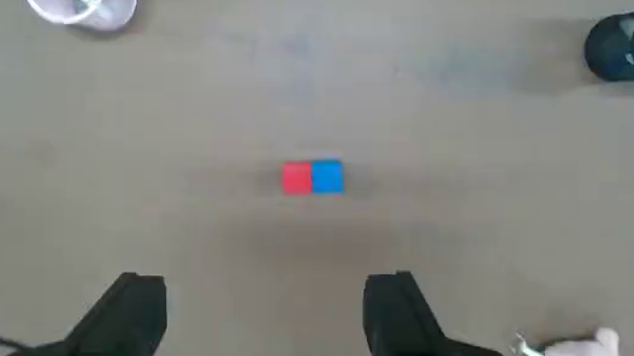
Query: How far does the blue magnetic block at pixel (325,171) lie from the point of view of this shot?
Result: 56.0 cm or so.
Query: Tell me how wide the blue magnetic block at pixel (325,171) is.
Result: The blue magnetic block at pixel (325,171): about 3.6 cm.
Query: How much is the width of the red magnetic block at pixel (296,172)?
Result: Maybe 3.6 cm.
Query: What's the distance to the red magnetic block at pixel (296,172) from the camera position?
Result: 55.9 cm, roughly.
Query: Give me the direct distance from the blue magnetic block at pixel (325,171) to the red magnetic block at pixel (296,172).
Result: 3.5 cm
